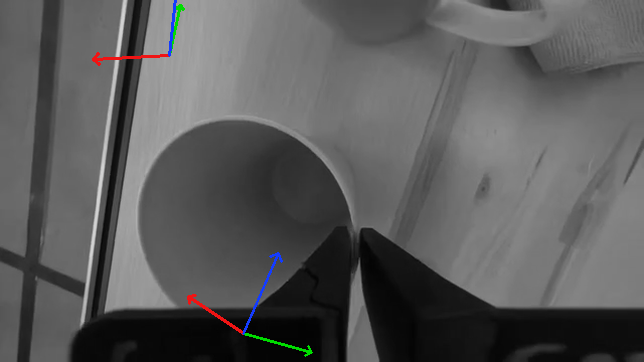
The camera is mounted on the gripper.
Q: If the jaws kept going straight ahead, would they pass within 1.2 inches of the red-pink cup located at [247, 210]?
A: No.
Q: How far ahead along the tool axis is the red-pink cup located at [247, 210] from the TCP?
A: Approx. 2.5 inches.
